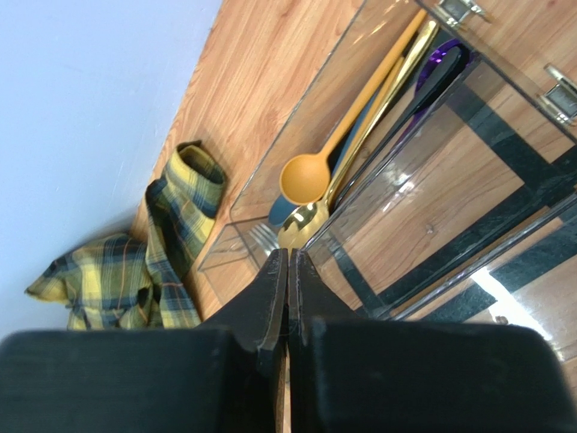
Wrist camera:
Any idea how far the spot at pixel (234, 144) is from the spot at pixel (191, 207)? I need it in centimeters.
10.7

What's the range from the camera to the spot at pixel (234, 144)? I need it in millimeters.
430

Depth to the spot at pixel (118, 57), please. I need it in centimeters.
39.6

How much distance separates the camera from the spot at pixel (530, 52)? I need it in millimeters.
228

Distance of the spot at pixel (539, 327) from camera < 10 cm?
no

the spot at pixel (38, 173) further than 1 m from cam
no

